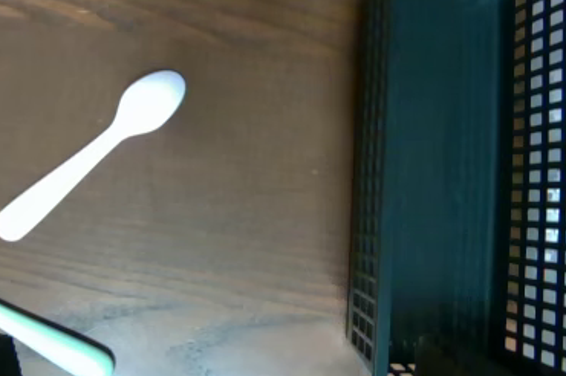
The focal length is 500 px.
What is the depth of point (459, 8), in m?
0.35
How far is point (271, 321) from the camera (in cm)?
33.9
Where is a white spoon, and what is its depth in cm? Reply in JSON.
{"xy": [150, 101], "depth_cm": 33.3}
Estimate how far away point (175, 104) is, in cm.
33.7
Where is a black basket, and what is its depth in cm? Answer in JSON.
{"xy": [484, 199], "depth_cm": 34.9}
